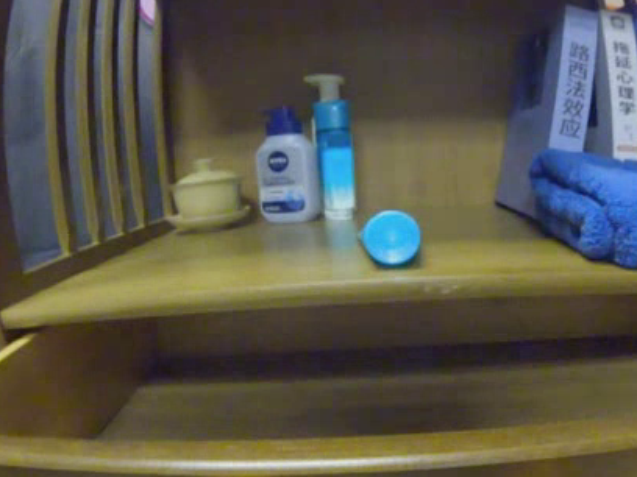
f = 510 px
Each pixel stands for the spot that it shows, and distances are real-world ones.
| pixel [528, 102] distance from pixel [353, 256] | 0.333 m |
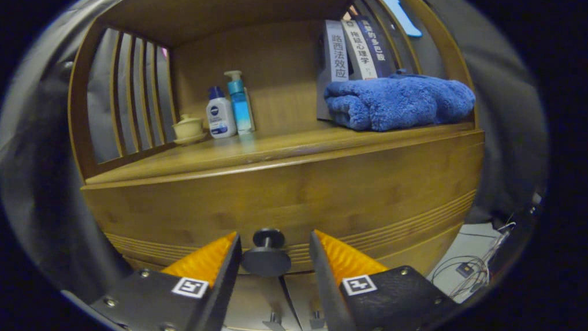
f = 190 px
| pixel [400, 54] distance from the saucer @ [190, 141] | 0.543 m |
